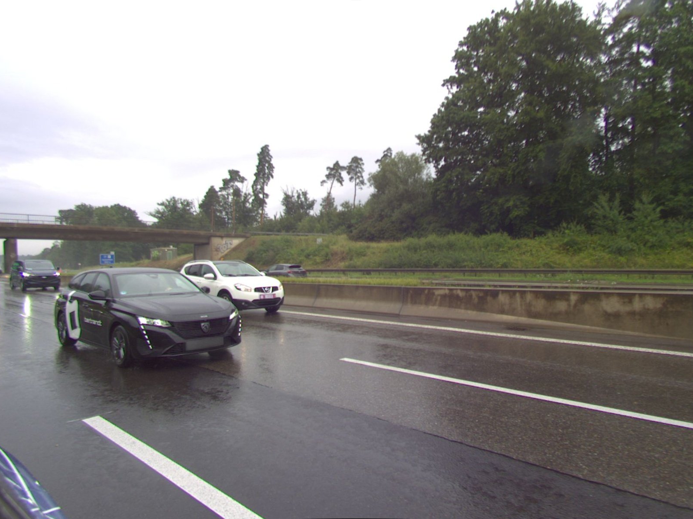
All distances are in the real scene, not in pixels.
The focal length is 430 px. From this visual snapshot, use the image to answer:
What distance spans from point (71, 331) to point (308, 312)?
753cm

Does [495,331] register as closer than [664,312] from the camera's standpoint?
No

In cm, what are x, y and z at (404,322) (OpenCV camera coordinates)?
(156, 163, 1144)

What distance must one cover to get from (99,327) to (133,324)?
0.59m

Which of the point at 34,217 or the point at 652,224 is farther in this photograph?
the point at 34,217

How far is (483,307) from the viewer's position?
10.3 metres

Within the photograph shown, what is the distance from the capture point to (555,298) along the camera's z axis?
9.15m

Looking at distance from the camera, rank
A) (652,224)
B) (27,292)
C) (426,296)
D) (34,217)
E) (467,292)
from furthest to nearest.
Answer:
(34,217), (652,224), (27,292), (426,296), (467,292)

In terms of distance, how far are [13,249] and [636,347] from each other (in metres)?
61.9

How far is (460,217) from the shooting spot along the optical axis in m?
48.3

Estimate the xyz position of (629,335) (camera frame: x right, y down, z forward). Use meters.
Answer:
(5.45, 1.42, 8.17)

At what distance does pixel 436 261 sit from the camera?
1594 inches

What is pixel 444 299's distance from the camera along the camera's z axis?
1109 cm

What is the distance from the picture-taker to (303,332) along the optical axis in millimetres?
14790

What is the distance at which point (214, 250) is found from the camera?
6802cm

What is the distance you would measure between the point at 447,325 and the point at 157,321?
680 cm

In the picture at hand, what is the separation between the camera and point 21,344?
8.68m

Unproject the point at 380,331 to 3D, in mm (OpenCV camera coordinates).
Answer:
(979, 2031, 12426)

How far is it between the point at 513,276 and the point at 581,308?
24.8m

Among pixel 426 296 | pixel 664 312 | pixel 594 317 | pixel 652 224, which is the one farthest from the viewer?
pixel 652 224

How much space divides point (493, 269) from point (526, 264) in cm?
269

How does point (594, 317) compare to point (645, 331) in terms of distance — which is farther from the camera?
point (594, 317)

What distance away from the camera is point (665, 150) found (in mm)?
43301
